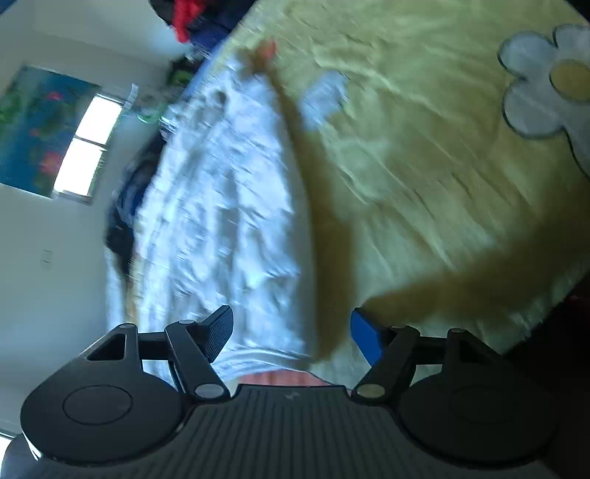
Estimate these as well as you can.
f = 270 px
Is the bedspread at pixel (x=423, y=165) nearer to the camera than the spot at (x=270, y=39), or the other way round?
The bedspread at pixel (x=423, y=165).

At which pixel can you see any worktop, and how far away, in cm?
No worktop visible.

